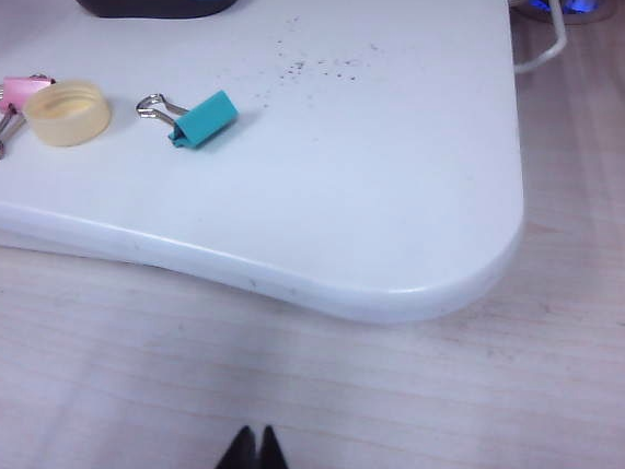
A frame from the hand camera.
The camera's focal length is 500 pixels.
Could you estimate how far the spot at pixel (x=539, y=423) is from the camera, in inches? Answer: 7 inches
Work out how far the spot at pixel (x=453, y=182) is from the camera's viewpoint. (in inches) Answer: 7 inches
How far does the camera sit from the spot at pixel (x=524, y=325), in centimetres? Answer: 20 centimetres
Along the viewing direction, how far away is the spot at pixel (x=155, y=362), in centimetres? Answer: 20 centimetres
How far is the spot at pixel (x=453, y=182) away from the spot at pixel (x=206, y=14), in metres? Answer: 0.18 metres
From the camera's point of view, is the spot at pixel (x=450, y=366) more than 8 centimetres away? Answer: yes
